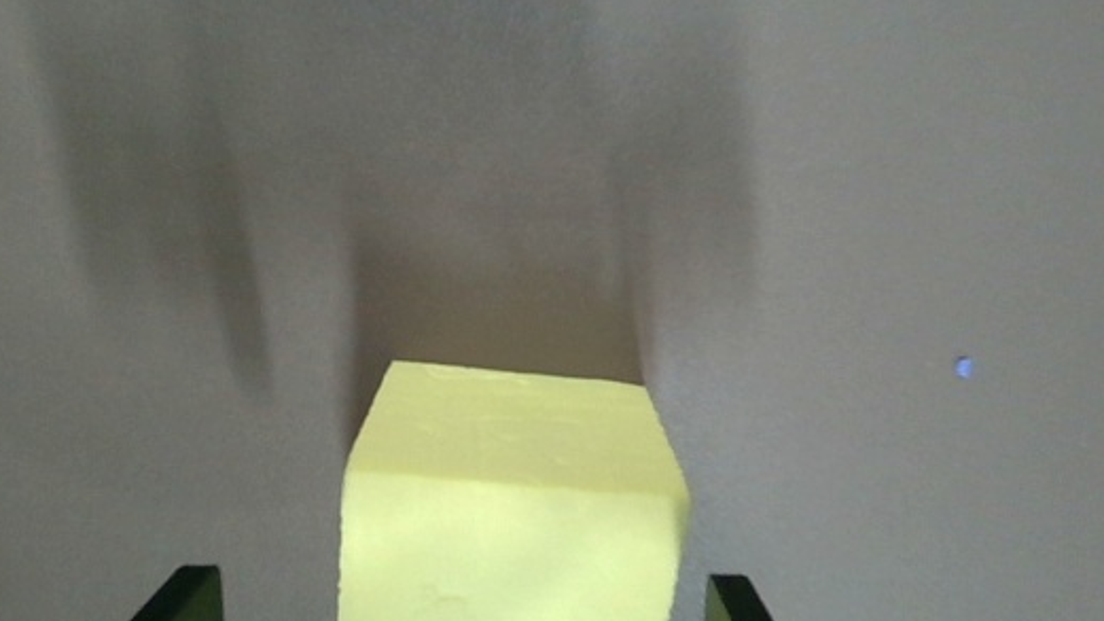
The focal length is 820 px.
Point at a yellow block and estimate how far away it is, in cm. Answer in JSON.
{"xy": [518, 503], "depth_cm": 14.7}
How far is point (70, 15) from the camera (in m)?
0.182
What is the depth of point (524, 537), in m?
0.148
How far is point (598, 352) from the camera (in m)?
0.201
